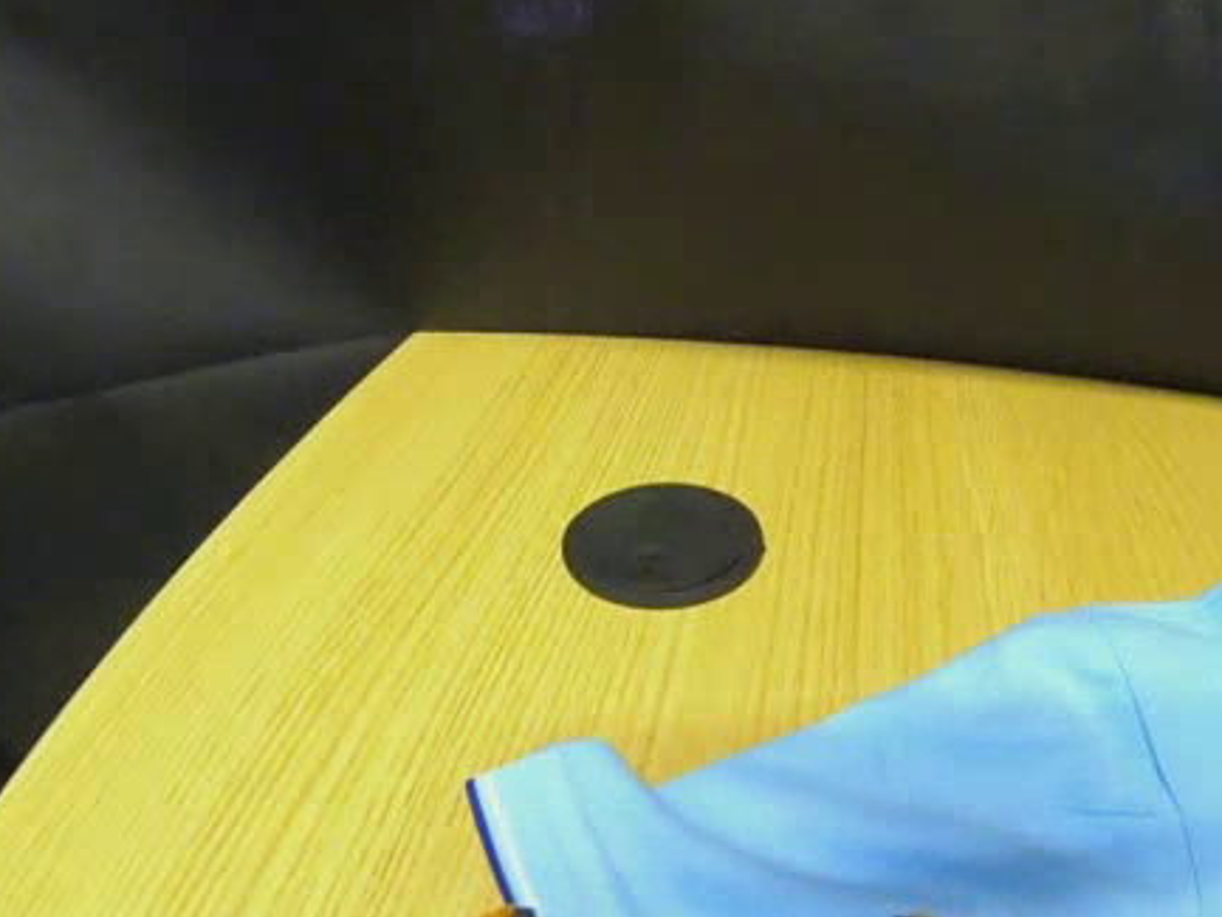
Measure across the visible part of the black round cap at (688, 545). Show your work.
Physical size ≈ 5.3 cm
Endpoints: (563, 545), (763, 545)
Size in pixels = 763 − 563 = 200 px
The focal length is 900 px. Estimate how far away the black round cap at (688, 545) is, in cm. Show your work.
Distance = focal length × physical size ÷ size in pixels = 900 × 5.3 ÷ 200 = 23.9 cm
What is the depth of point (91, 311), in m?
0.289
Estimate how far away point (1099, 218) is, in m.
0.269
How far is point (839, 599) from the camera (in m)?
0.224
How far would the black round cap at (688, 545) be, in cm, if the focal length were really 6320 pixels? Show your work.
Distance = focal length × physical size ÷ size in pixels = 6320 × 5.3 ÷ 200 = 167.5 cm
